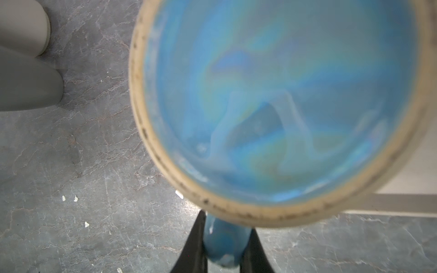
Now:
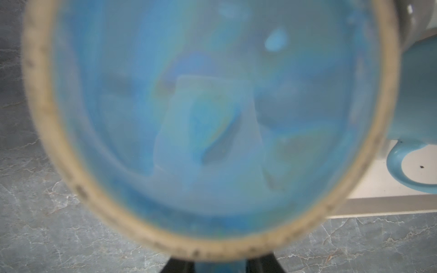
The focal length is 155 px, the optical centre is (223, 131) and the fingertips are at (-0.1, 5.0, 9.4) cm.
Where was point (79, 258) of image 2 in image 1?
[155, 228]
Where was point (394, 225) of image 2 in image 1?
out of view
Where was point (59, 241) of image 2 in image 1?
[143, 212]
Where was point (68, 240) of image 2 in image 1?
[148, 212]
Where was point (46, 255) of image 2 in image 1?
[135, 221]
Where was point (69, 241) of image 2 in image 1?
[148, 212]
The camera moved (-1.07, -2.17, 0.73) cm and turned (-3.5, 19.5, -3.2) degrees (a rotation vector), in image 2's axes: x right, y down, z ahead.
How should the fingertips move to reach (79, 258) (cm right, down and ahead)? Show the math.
In image 1: (155, 228)
Lens distortion: small
Corrected for the turn = (155, 228) rotated by (3.5, -19.5, 3.2) degrees = (76, 231)
Shift in y = 231 − 258 = -27 px
Pixels from centre = 231 − 131 = 100 px
Depth = (focal length × move down − pixels from centre × move ahead) ÷ shift = (155 × (-2.17) − 100 × 0.73) ÷ (-27) = (-336.35 − 73) ÷ (-27) = -409.35 ÷ (-27) = 15.2 cm
Right of the camera ≈ -14.2 cm
Down from the camera ≈ 11.8 cm
Offset = (right, down, depth) − fingertips = (-14.2, 11.8, 15.2) − (-0.1, 5.0, 9.4) = (-14.1, 6.8, 5.8) cm
If I closed now, would that point be between the fingertips? no
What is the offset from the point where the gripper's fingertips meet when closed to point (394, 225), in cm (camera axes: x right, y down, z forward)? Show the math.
In image 1: out of view, so can't triangulate
Depth ≈ 16.7 cm
Right of the camera ≈ 18.5 cm
Down from the camera ≈ 9.6 cm
Offset = (right, down, depth) − fingertips = (18.5, 9.6, 16.7) − (-0.1, 5.0, 9.4) = (18.6, 4.6, 7.3) cm
If I closed now, would that point be between the fingertips? no
